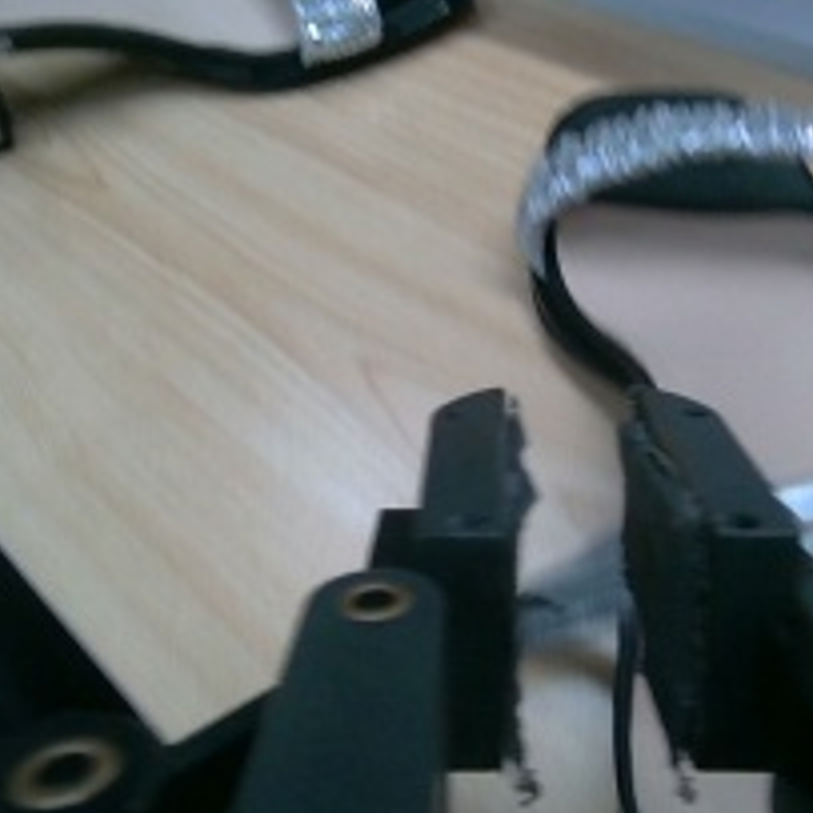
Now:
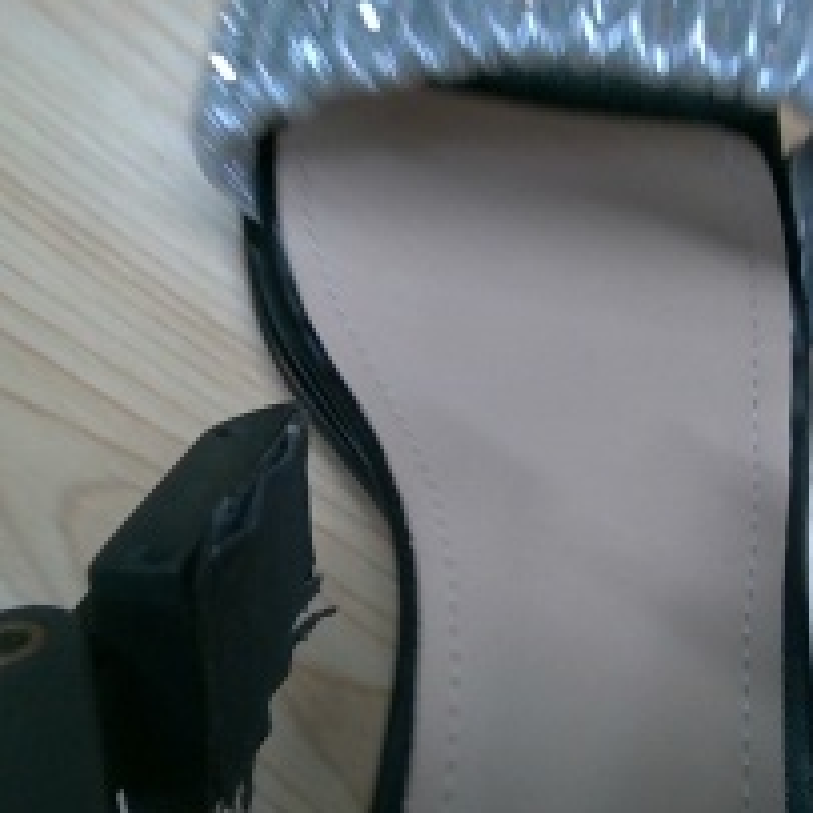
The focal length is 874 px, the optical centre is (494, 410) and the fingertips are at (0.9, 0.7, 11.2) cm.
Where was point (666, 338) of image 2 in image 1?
[780, 302]
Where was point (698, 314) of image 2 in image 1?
[797, 291]
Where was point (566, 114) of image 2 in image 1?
[710, 211]
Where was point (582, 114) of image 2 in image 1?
[718, 210]
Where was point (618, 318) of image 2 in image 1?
[751, 295]
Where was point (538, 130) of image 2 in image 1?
[696, 219]
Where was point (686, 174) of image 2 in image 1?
[782, 231]
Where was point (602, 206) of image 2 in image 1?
[736, 248]
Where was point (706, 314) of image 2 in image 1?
[802, 290]
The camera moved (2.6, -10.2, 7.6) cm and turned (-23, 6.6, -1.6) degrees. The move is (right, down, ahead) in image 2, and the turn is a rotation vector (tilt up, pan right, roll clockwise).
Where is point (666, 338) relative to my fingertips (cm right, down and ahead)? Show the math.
Same point in image 1: (780, 302)
Lens distortion: small
Without the rotation = (780, 302) rotated by (23, -6.6, 1.6) degrees = (711, -77)
Shift in y = -77 − 338 = -415 px
Pixels from centre = -77 − 410 = -487 px
Depth = (focal length × move down − pixels from centre × move ahead) / shift = (874 × (-10.2) − (-487) × 7.6) / (-415) = (-8914.8 − (-3701.2)) / (-415) = -5213.6 / (-415) = 12.6 cm
Right of the camera = (x − centre x) × depth / focal length = (666 − 494) × 12.6 / 874 = 2.5 cm
Down from the camera = (y − centre y) × depth / focal length = (338 − 410) × 12.6 / 874 = -1.0 cm
From the fingertips = (right, down, depth) − fingertips = (2.5, -1.0, 12.6) − (0.9, 0.7, 11.2) = (1.6, -1.7, 1.4) cm
Between the fingers? no
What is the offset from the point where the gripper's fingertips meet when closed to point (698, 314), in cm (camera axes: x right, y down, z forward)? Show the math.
Same point in image 1: (797, 291)
Lens distortion: small
Without the rotation = (797, 291) rotated by (23, -6.6, 1.6) degrees = (731, -89)
Shift in y = -89 − 314 = -403 px
Pixels from centre = -89 − 410 = -499 px
Depth = (focal length × move down − pixels from centre × move ahead) / shift = (874 × (-10.2) − (-499) × 7.6) / (-403) = (-8914.8 − (-3792.4)) / (-403) = -5122.4 / (-403) = 12.7 cm
Right of the camera = (x − centre x) × depth / focal length = (698 − 494) × 12.7 / 874 = 3.0 cm
Down from the camera = (y − centre y) × depth / focal length = (314 − 410) × 12.7 / 874 = -1.4 cm
From the fingertips = (right, down, depth) − fingertips = (3.0, -1.4, 12.7) − (0.9, 0.7, 11.2) = (2.1, -2.1, 1.5) cm
Between the fingers? no
